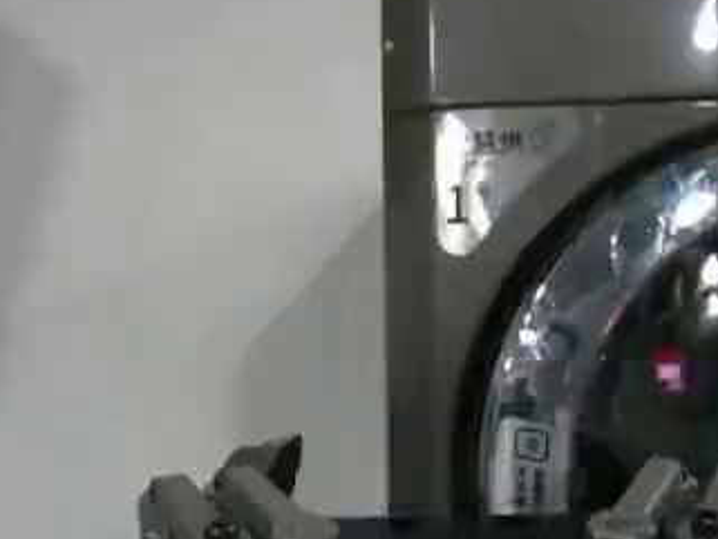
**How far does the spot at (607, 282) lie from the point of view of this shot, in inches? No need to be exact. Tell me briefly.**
From the viewpoint of this photo, the spot at (607, 282) is 8 inches away.

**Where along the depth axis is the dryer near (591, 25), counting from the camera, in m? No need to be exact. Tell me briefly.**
The dryer near (591, 25) lies at roughly 0.22 metres from the camera.

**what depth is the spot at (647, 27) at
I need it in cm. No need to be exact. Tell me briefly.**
The range from the camera to the spot at (647, 27) is 22 centimetres.

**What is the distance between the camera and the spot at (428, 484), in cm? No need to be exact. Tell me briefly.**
The z-distance from the camera to the spot at (428, 484) is 22 centimetres.

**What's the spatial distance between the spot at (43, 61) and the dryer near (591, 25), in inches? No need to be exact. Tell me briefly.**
A string stretched from the spot at (43, 61) to the dryer near (591, 25) would measure 10 inches.

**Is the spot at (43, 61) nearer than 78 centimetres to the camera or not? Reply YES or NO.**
YES.

